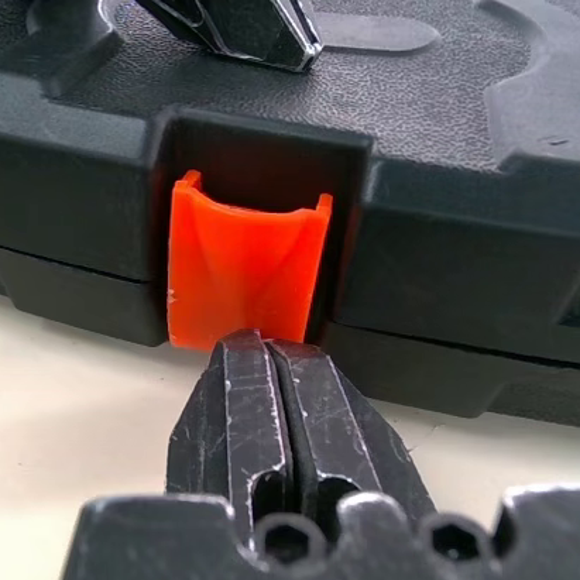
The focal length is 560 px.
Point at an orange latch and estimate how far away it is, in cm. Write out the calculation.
Pixel: (249, 257)
Endpoints: (168, 255), (317, 281)
Size in pixels = sqrt((317 - 168)^2 + (281 - 255)^2) = 151 px
Real size ≈ 2.7 cm
Depth = focal length * real size / size in pixels = 560 * 2.7 / 151 = 10.0 cm
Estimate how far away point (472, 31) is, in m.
0.12
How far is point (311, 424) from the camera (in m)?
0.07
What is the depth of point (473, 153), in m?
0.09
